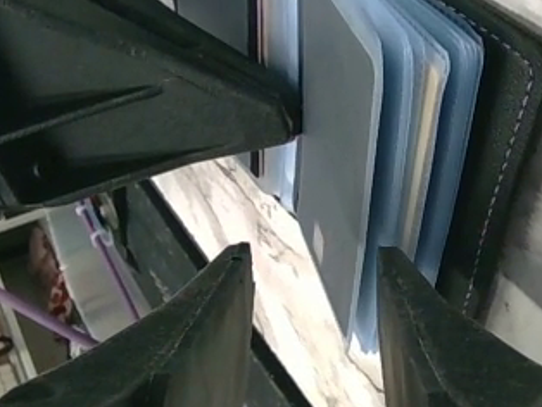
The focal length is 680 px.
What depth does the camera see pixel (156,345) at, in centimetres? Its depth is about 9.2 cm.
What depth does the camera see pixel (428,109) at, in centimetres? Its depth is about 12.3 cm.
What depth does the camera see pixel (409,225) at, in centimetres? Its depth is about 14.4 cm.
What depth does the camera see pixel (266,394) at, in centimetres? Its depth is about 35.0 cm.
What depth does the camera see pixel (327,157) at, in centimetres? Its depth is about 16.8 cm.
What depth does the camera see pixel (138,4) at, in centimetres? Its depth is about 18.3 cm.
